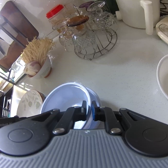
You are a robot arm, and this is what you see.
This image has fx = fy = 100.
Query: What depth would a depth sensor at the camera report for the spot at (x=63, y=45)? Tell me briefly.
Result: About 29.3 cm from the camera.
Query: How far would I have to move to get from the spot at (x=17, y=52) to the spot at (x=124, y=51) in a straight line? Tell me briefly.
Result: Roughly 51.3 cm.
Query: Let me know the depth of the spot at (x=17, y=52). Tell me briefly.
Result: Its depth is about 41.2 cm.
